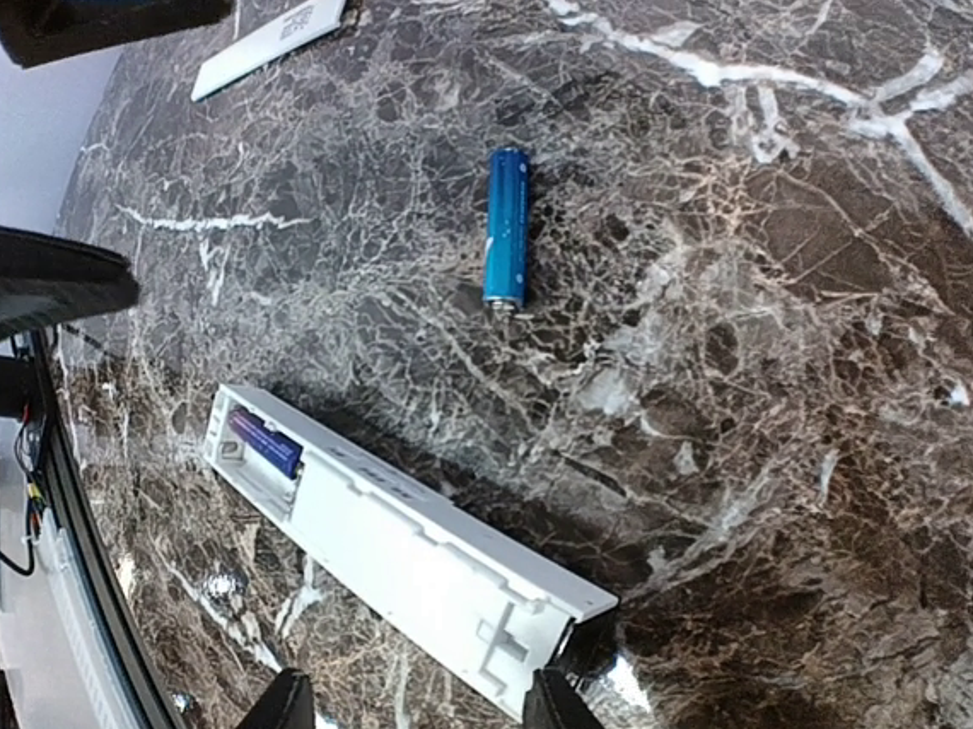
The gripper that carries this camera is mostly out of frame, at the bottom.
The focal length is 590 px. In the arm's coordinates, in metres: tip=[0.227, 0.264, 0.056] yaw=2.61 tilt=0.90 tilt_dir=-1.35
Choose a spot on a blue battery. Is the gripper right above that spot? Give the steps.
Blue battery: at (509, 168)
Going straight down, the gripper lands at: (501, 663)
Error right in the image ≈ -0.002 m
Error up in the image ≈ 0.118 m
Image right, in the arm's axes = (cos(yaw), sin(yaw)) = (cos(2.61), sin(2.61)) = (-0.862, 0.507)
Image up, in the arm's axes = (-sin(yaw), cos(yaw)) = (-0.507, -0.862)
Move = error right × image right + error up × image up = -0.002 × (-0.862, 0.507) + 0.118 × (-0.507, -0.862) = (-0.058, -0.103) m
New position = tip + move = (0.227, 0.264) + (-0.058, -0.103) = (0.169, 0.161) m
Distance to move = √((-0.058)² + (-0.103)²) = 0.118 m
Lined up (within 0.02 m)? 0.118 ≥ 0.02, so no
